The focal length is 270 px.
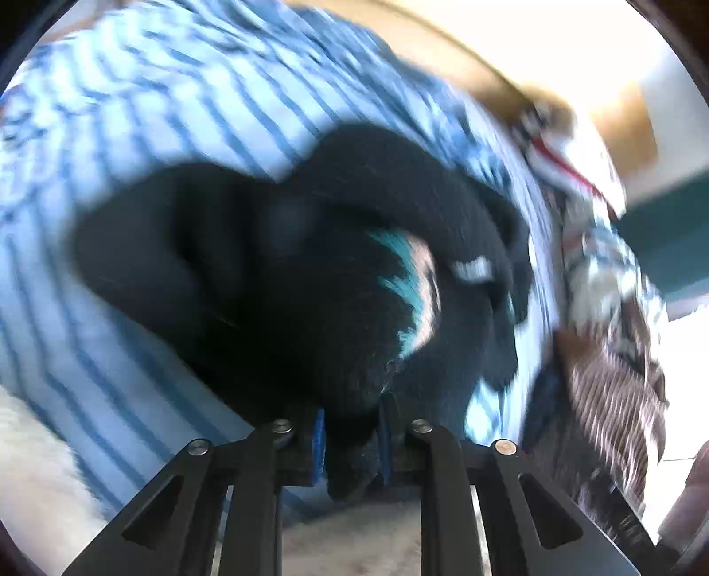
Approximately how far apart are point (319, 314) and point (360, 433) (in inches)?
1.95

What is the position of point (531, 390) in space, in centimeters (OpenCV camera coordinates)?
(27.0, 14.1, 33.2)

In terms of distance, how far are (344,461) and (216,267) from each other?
0.365 feet

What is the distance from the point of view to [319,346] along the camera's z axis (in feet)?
0.317

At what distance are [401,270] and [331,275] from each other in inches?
1.13

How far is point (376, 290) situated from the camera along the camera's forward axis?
0.104 m

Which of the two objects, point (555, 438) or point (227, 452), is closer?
point (227, 452)

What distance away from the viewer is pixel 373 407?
92 millimetres

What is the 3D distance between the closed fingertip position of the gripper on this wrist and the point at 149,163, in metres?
0.249

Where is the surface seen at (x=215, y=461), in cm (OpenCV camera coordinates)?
(-3.9, 4.7, 6.0)

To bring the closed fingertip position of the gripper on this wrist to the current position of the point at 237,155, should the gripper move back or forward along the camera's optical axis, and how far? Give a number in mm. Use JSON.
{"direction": "forward", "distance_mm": 86}

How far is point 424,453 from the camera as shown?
66 mm

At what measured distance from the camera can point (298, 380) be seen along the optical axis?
0.332ft

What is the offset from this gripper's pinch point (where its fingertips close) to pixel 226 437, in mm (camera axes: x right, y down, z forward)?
(-87, 62, 24)

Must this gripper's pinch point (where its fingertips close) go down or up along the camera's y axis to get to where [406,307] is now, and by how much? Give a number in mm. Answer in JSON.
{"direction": "up", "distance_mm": 31}

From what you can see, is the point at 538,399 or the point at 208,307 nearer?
the point at 208,307

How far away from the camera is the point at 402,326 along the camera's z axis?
10.2cm

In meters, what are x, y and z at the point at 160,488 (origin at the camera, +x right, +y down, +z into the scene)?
(-0.048, 0.048, 0.042)

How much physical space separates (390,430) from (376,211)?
0.301 ft

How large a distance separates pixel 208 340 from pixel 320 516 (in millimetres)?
164

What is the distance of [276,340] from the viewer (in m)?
0.108

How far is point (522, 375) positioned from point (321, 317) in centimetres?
35.1

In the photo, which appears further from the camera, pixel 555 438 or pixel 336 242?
pixel 555 438

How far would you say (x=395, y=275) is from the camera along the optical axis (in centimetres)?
10.9

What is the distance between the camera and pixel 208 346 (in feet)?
0.422

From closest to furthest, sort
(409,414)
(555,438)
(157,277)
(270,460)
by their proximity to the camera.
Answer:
(270,460) → (409,414) → (157,277) → (555,438)

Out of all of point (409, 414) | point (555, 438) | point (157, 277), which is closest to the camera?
point (409, 414)
